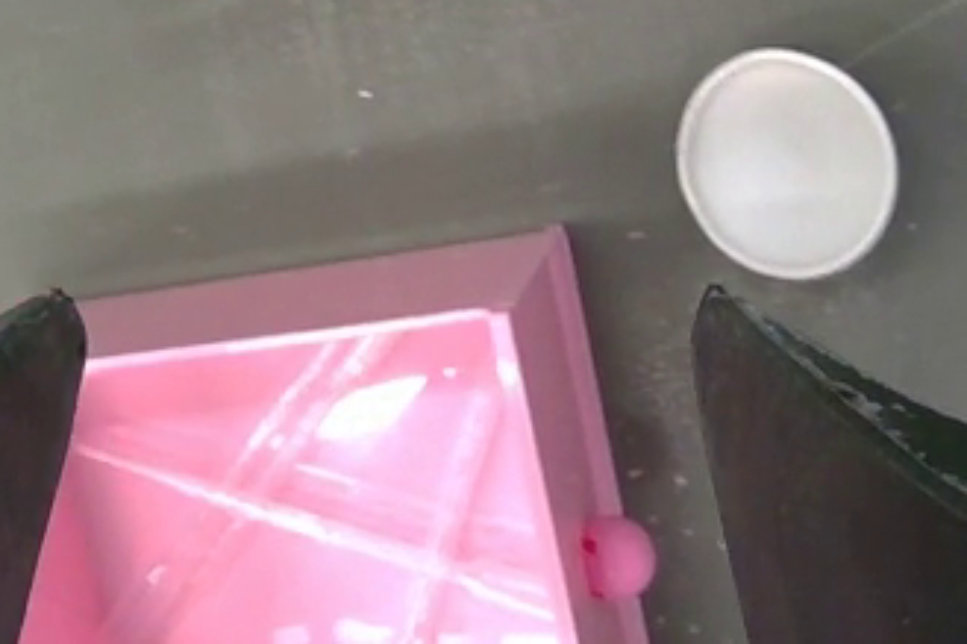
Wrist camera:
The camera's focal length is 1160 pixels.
How far off is the small round white dish at 783,142 from whoever took this picture? Answer in a sentence.
The small round white dish at 783,142 lies at roughly 26.5 cm from the camera.
the small round white dish at 783,142 how wide
Answer in a sentence.
The span of the small round white dish at 783,142 from edge to edge is 5.2 cm.
In three-dimensional space, how far apart are the pink bin at 333,627 and the small round white dish at 783,142? Answer in a sentence.
The straight-line distance between the pink bin at 333,627 and the small round white dish at 783,142 is 18.8 cm.
